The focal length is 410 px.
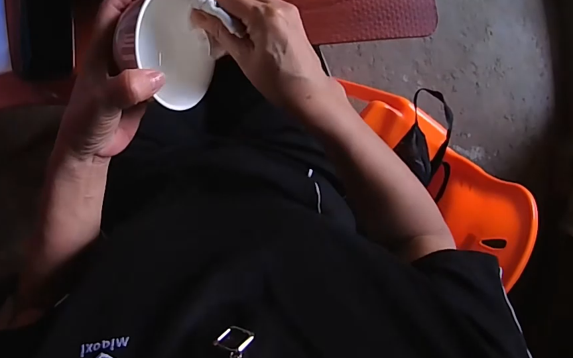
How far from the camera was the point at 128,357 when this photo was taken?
20.7cm

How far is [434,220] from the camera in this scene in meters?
0.404

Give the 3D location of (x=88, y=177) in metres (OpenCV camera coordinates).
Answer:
(-0.161, 0.001, 0.307)

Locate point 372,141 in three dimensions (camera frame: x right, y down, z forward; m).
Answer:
(0.077, -0.031, 0.359)

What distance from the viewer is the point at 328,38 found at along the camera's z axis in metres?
0.496

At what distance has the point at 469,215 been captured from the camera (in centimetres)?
78.9

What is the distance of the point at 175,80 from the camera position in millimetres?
326

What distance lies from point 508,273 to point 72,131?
0.729m

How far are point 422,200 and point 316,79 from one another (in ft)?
0.560

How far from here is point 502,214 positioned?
70.8cm

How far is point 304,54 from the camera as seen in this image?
31.0 centimetres

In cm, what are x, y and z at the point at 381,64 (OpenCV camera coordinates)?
(26.9, -29.6, 106.0)

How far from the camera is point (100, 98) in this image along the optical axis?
0.249 meters

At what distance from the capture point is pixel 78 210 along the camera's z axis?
0.314 metres
